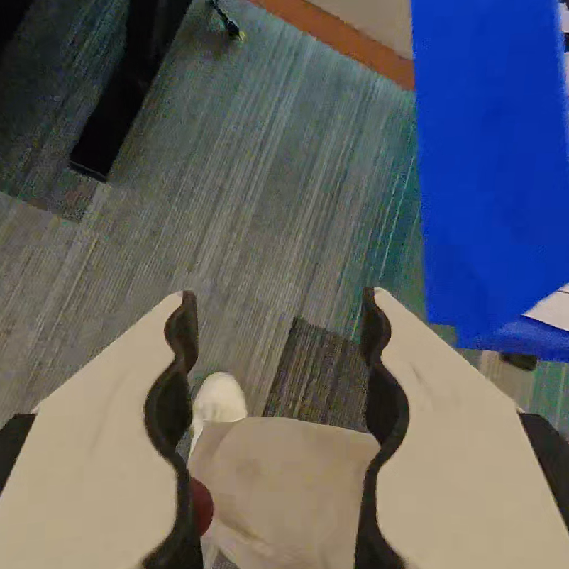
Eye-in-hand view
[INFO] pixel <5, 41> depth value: 1177 millimetres
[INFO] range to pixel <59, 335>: 1043 millimetres
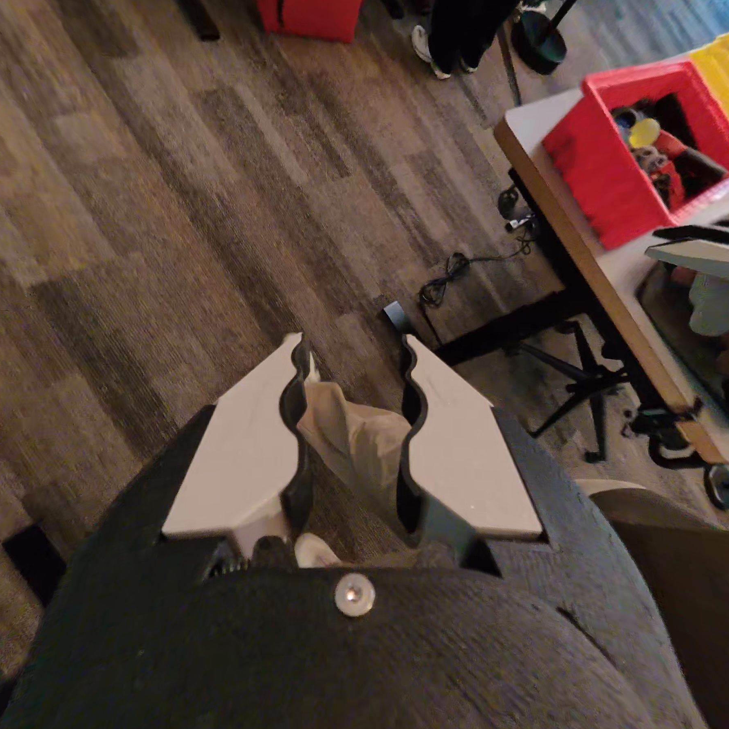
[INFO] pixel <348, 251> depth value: 1335 millimetres
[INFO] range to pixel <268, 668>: 42 millimetres
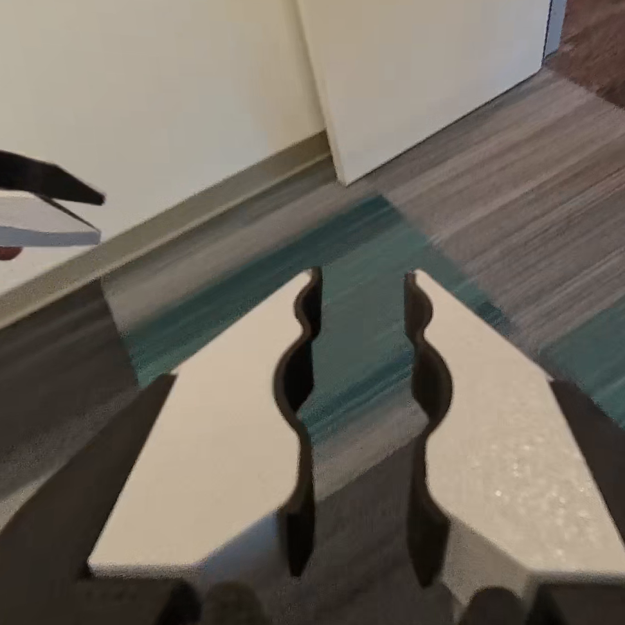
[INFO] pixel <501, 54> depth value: 1736 millimetres
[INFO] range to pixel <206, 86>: 1534 millimetres
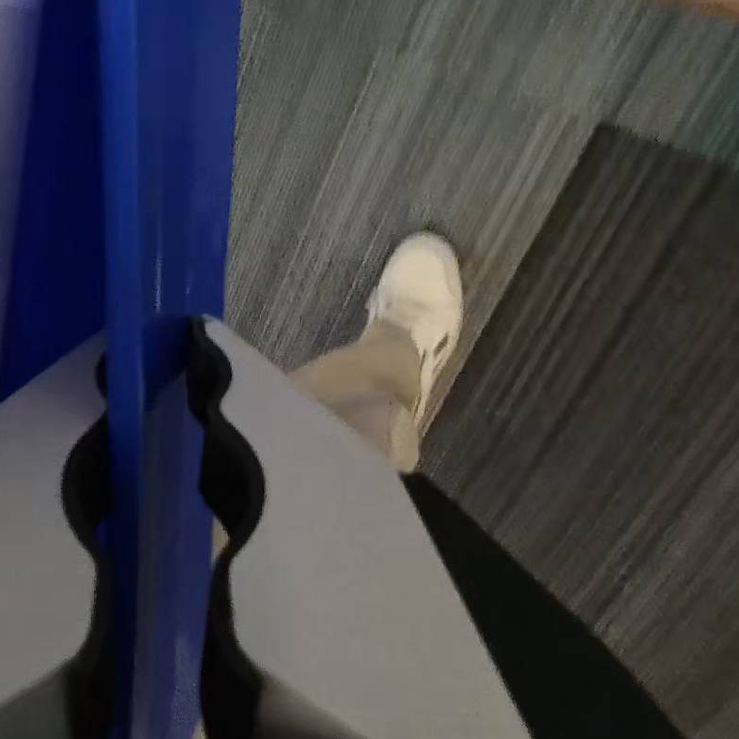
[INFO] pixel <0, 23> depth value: 87 millimetres
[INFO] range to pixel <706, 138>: 915 millimetres
